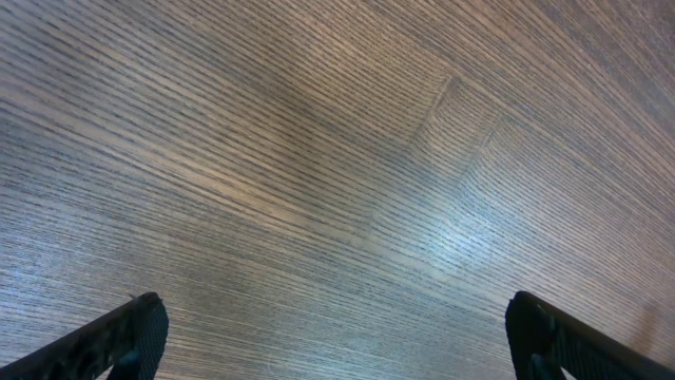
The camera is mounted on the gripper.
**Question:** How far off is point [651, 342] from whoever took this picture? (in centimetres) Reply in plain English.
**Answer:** The depth of point [651, 342] is 27.6 cm.

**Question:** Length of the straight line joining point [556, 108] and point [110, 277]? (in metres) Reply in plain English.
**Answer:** Taking depth into account, point [556, 108] and point [110, 277] are 0.229 m apart.

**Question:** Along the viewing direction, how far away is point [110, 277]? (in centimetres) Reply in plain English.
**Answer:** Measured from the camera, point [110, 277] is 14.0 cm away.

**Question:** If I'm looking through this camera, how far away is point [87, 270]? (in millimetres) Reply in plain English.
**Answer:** In this image, the depth of point [87, 270] is roughly 136 mm.

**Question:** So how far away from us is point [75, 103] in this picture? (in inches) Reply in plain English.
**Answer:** The range from the camera to point [75, 103] is 4.7 in.

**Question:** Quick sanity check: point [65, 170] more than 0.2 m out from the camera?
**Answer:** No

